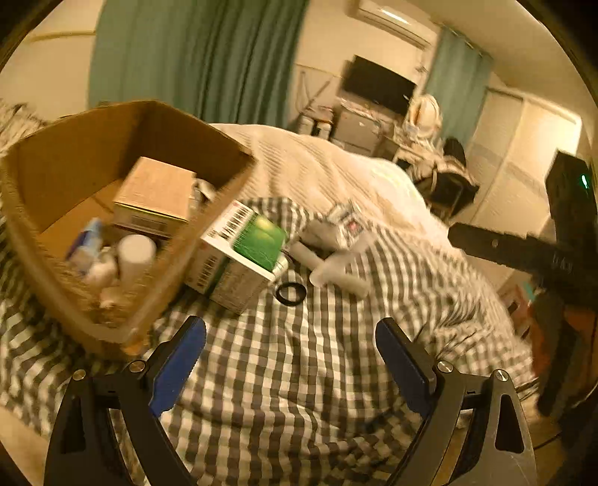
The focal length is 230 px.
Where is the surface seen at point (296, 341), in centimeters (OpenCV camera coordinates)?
(0.7, 9.1, 23.4)

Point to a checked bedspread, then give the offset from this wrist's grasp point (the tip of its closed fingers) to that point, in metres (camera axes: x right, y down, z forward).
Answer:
[299, 374], offset (0.010, 0.086, 0.082)

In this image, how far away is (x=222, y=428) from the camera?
0.155 meters

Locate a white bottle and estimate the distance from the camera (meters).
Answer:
(136, 254), 0.157 meters

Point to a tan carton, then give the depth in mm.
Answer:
[153, 198], 186 mm

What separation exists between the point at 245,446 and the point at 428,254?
37.4 cm

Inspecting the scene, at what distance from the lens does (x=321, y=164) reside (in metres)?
0.539

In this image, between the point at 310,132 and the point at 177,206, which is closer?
the point at 177,206

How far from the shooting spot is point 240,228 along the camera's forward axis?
0.234 m

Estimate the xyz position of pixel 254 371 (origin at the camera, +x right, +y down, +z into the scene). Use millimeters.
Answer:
(-35, 113, 202)

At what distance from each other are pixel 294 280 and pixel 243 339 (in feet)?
0.365

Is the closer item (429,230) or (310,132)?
(429,230)

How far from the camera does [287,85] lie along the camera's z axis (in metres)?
1.791

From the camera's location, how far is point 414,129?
1895 mm

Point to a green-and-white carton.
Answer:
(243, 258)

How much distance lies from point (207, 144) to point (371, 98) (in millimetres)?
2294

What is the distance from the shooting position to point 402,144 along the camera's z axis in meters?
1.857

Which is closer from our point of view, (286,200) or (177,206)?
(177,206)

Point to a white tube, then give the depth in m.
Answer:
[336, 277], 0.301 m

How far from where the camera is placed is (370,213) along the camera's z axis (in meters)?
0.497

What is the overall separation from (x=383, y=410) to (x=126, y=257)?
281mm

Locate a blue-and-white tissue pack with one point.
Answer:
[84, 243]

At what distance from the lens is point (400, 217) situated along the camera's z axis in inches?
19.79
